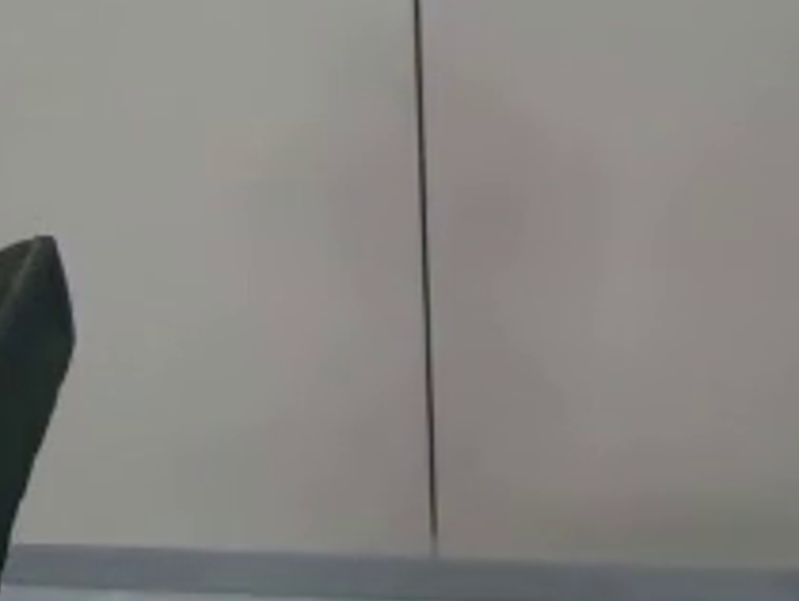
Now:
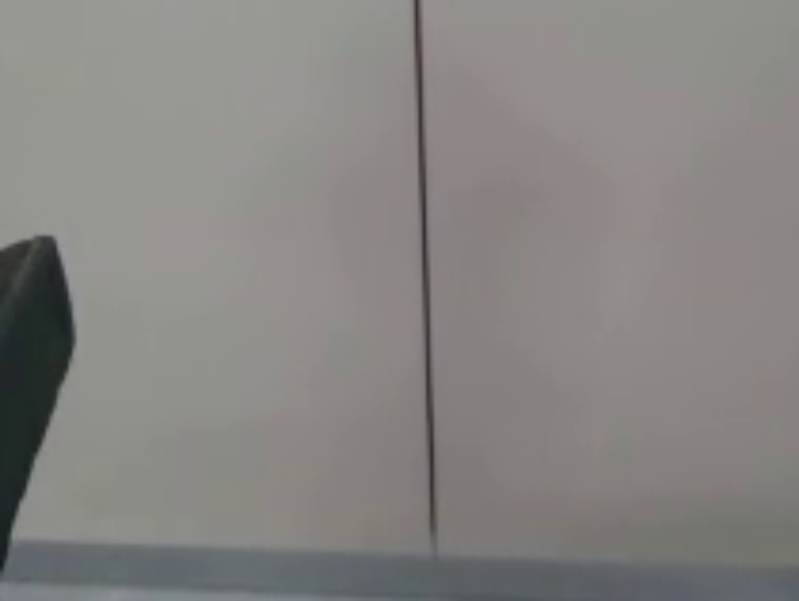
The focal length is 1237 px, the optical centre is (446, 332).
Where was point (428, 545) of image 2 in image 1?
[428, 548]
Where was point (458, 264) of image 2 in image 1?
[458, 267]
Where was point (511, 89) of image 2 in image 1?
[511, 92]
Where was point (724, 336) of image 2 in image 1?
[724, 339]
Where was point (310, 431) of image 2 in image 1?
[310, 434]
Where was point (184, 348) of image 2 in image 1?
[184, 351]
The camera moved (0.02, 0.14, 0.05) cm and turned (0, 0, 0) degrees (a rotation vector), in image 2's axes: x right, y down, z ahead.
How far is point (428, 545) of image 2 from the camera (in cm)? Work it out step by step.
In image 1: (428, 548)
Lens distortion: small
With the camera's turn undone = (428, 548) rotated by (0, 0, 0) degrees = (428, 548)
Parallax in y = 548 − 545 = 3 px, too small to triangulate
Depth by eye ≈ 84.9 cm
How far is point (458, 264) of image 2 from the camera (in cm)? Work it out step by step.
In image 1: (458, 267)
Lens distortion: small
With the camera's turn undone = (458, 267) rotated by (0, 0, 0) degrees = (458, 267)
Parallax in y = 267 − 264 = 3 px, too small to triangulate
Depth by eye ≈ 68.9 cm
